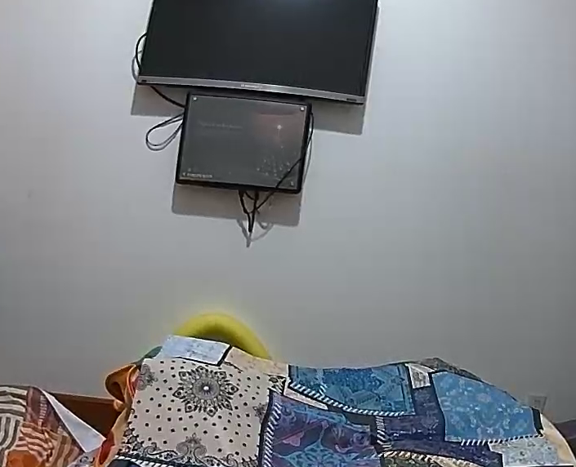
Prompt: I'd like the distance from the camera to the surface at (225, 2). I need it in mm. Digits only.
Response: 1530

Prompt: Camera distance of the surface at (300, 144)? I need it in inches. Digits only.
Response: 61.5

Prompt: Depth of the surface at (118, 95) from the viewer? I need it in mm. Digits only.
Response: 1599

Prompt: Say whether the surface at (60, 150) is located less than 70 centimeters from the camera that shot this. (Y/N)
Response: N.

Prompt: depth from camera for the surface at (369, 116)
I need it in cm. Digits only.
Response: 164.3

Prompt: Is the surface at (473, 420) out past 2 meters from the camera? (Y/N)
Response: N.

